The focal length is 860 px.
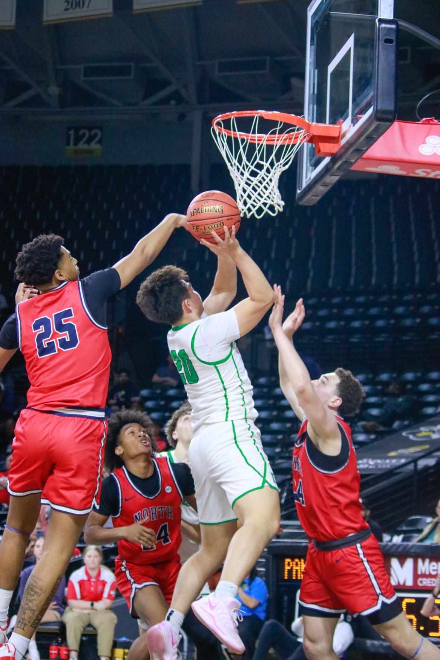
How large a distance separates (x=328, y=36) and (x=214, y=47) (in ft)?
42.1

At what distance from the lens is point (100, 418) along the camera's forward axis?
4.72 m

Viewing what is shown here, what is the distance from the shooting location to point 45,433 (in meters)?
4.53

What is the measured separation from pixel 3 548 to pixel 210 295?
2.00 m

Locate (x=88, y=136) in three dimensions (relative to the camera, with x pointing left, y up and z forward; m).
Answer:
(3.24, 4.75, 21.18)

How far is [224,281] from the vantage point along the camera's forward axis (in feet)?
17.5

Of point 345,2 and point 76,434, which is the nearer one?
point 76,434

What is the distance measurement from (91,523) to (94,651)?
4493 mm

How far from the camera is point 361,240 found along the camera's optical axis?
18.7m

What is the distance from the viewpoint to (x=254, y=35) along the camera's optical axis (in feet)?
60.7

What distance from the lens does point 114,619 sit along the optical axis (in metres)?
9.38

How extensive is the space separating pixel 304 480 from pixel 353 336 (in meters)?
11.3

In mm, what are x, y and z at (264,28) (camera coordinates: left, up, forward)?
(-944, 6394, 18245)

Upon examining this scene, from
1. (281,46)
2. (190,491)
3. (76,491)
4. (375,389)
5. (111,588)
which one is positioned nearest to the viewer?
(76,491)

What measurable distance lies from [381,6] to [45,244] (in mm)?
2680

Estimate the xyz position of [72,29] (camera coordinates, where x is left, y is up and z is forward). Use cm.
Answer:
(323, 657, 1890)

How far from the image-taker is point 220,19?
18.4 m

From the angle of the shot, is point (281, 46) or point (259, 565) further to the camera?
point (281, 46)

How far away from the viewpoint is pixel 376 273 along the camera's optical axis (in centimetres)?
1773

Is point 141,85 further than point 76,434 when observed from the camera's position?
Yes

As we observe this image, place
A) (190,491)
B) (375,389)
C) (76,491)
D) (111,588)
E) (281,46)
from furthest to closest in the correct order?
1. (281,46)
2. (375,389)
3. (111,588)
4. (190,491)
5. (76,491)

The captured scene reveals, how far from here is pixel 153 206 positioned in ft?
67.0

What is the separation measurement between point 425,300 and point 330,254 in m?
2.84
